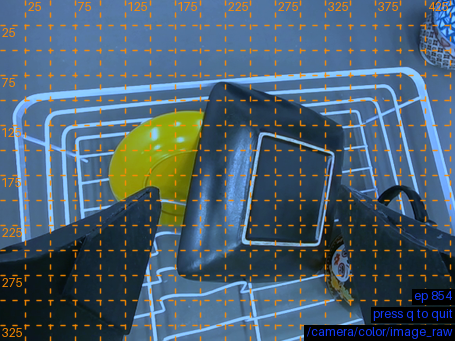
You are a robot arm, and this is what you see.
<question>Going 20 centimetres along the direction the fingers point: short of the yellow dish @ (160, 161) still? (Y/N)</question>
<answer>N</answer>
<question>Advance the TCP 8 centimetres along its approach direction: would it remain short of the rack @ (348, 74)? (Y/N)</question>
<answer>Y</answer>
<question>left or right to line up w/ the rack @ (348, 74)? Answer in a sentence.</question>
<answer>The rack @ (348, 74) is positioned to the gripper's right.</answer>
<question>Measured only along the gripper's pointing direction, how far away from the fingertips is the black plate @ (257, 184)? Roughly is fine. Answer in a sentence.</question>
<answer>The gripper's remaining advance to be level with the black plate @ (257, 184) is 8 centimetres.</answer>
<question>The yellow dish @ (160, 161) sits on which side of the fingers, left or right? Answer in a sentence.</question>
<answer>For alignment with the yellow dish @ (160, 161), the direction of travel is left.</answer>
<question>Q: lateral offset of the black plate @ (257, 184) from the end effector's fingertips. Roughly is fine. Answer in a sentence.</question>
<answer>The side-to-side move that centers the gripper on the black plate @ (257, 184) is 1 centimetre to the right.</answer>
